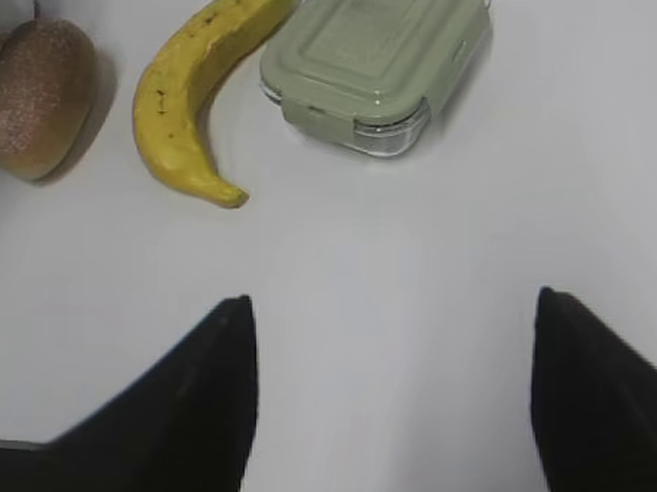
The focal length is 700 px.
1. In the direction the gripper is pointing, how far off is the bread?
About 0.289 m
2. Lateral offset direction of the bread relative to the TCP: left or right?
Left
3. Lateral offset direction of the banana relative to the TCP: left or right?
Left
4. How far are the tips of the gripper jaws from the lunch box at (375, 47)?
About 0.296 m
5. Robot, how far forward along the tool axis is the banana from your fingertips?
About 0.332 m
